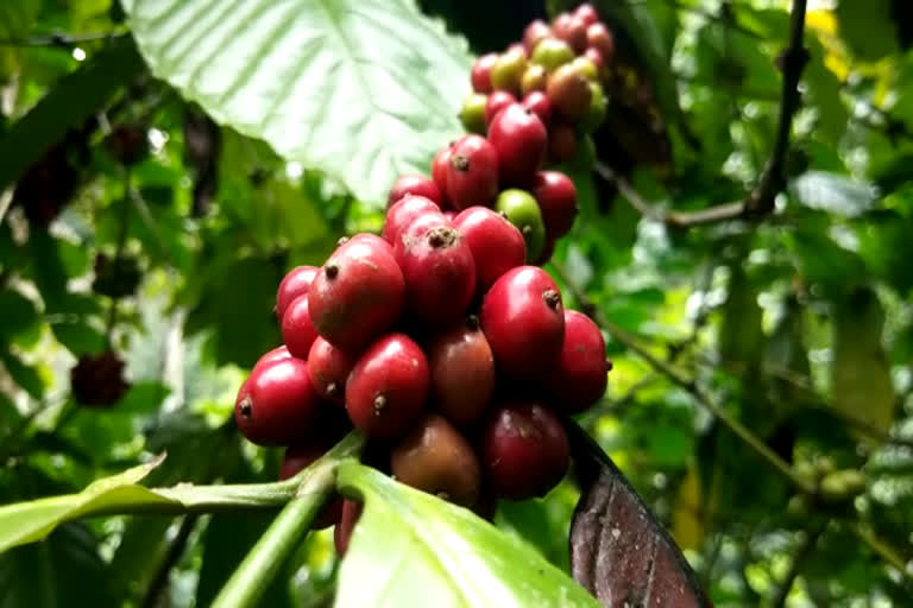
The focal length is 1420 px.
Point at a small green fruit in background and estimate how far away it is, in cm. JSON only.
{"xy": [524, 219], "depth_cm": 21.9}
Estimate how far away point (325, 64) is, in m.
0.24
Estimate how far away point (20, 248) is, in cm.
38.6
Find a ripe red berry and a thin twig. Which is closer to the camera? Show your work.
Ripe red berry: at (435, 270), depth ≈ 18.1 cm
Thin twig: at (685, 384), depth ≈ 36.7 cm
Comparison: 18.1 < 36.7
Answer: ripe red berry
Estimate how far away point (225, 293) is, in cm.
37.9
